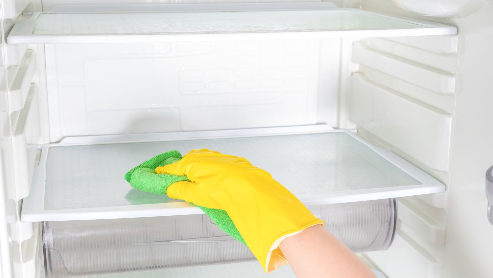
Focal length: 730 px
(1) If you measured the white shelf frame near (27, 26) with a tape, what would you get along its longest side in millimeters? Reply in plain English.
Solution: I make the white shelf frame near (27, 26) about 458 millimetres.
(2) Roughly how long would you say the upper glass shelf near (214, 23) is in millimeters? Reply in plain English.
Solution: 479 millimetres.
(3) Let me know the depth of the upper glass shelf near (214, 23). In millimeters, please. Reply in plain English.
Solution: Looks like 816 millimetres.
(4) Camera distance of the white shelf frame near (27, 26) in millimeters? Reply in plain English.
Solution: Roughly 759 millimetres from the viewpoint.
